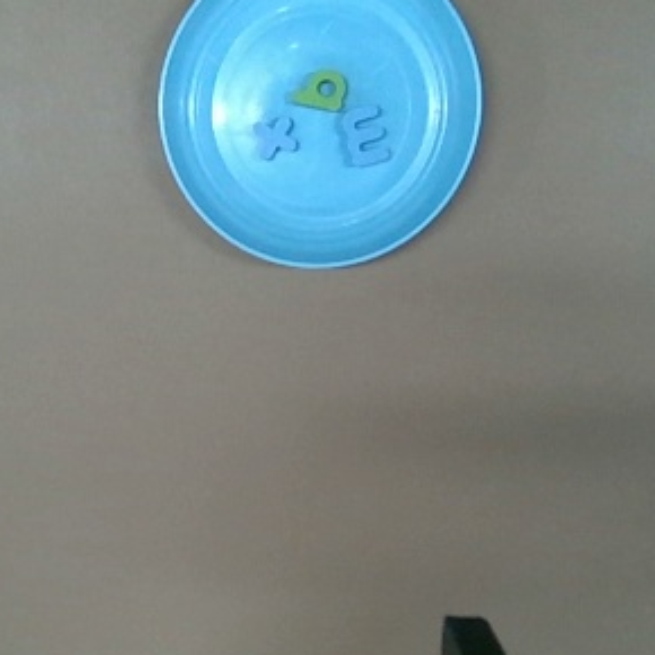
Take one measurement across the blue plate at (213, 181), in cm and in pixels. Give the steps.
Physical size ≈ 19.9 cm
Edge pixels: (159, 102), (482, 102)
Size in pixels = 482 - 159 = 323 px
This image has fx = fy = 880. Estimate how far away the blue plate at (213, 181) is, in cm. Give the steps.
Depth = focal length * physical size / size in pixels = 880 * 19.9 / 323 = 54.2 cm
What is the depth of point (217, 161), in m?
0.56
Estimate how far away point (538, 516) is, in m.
0.60
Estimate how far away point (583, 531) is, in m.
0.60
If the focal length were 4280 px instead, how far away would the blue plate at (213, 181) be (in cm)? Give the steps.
Depth = focal length * physical size / size in pixels = 4280 * 19.9 / 323 = 263.7 cm
